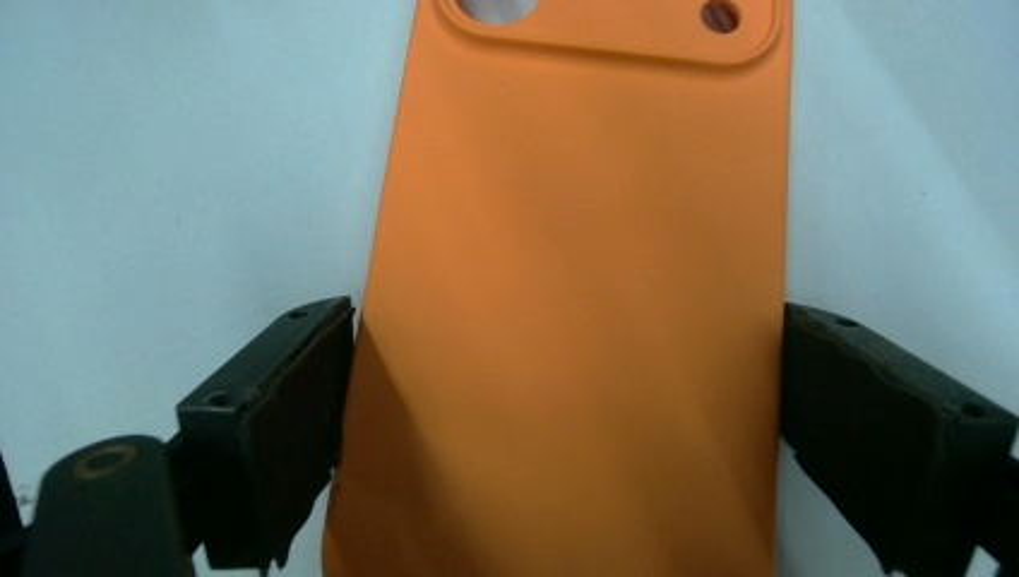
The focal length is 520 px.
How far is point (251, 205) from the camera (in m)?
0.11
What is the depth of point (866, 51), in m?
0.11
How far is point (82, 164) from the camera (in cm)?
11.0
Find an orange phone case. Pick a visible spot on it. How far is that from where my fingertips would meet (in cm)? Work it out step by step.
Where the fingertips would meet: pixel (550, 318), depth ≈ 11.2 cm
Orange phone case: pixel (577, 299), depth ≈ 8.0 cm
Ahead = object depth - fingertip depth = 8.0 - 11.2 = -3.2 cm
Right of the fingertips ≈ 0.2 cm
Down from the fingertips ≈ -0.5 cm
Total distance = sqrt(ahead^2 + right^2 + down^2) = sqrt((-3.2)^2 + 0.2^2 + (-0.5)^2) = 3.2 cm
